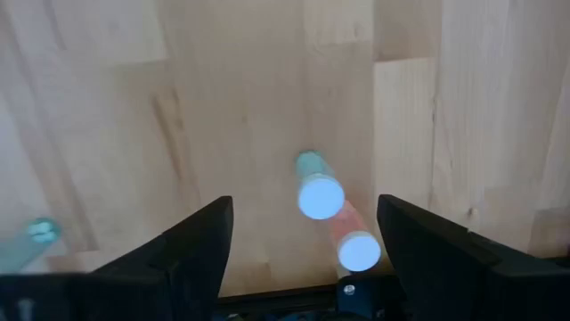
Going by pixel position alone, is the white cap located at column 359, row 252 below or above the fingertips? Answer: below
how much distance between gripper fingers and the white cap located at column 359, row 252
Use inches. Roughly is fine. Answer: approx. 3 inches
